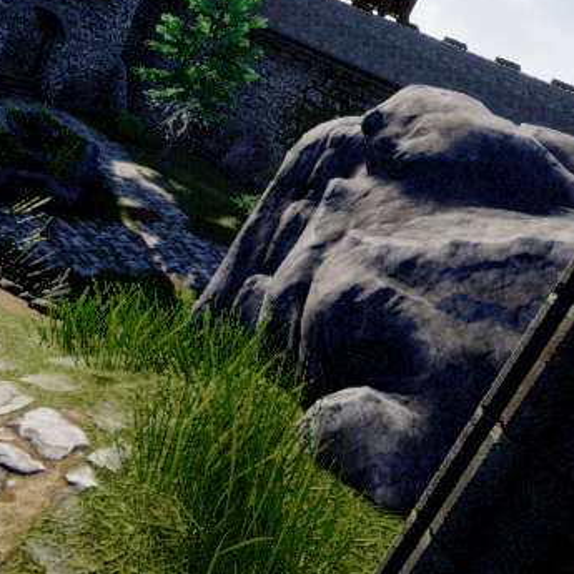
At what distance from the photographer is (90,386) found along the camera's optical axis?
282 cm

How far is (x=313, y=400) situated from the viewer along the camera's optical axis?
3.39m

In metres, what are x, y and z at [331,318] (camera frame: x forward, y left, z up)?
(3.40, -0.29, -0.19)

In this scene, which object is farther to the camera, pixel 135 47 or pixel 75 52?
pixel 135 47

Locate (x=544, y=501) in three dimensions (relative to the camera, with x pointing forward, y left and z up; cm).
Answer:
(125, -60, -49)

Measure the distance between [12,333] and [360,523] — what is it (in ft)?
8.13

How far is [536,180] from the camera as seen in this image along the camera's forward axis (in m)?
4.65

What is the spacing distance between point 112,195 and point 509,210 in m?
15.1

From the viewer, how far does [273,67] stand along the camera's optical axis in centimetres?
2804

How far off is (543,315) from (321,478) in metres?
1.77

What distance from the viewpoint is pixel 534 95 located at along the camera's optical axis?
21.7m

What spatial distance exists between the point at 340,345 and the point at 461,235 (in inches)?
49.0

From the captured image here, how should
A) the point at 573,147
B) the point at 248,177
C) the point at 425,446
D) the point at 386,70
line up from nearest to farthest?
the point at 425,446 < the point at 573,147 < the point at 386,70 < the point at 248,177

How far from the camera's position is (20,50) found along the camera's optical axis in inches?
1121

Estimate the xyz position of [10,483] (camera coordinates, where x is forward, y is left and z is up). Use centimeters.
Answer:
(206, 100, -71)

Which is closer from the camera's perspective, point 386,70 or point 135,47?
point 386,70

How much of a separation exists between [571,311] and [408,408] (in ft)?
6.06

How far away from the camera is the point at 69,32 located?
24.5 metres

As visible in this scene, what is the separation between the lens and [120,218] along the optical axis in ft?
51.3

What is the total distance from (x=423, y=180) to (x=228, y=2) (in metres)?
19.9

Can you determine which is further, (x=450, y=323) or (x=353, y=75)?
(x=353, y=75)

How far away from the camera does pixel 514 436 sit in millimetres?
1294

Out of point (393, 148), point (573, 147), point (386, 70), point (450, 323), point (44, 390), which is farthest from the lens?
point (386, 70)
